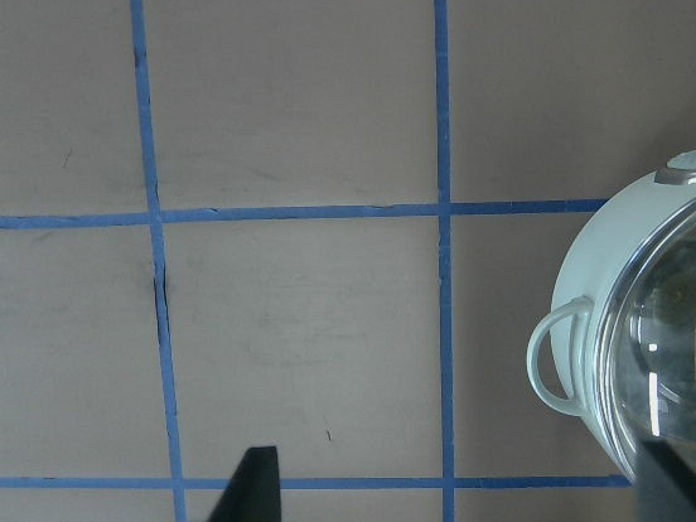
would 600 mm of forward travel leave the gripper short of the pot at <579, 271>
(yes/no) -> no
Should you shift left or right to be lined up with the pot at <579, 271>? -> right
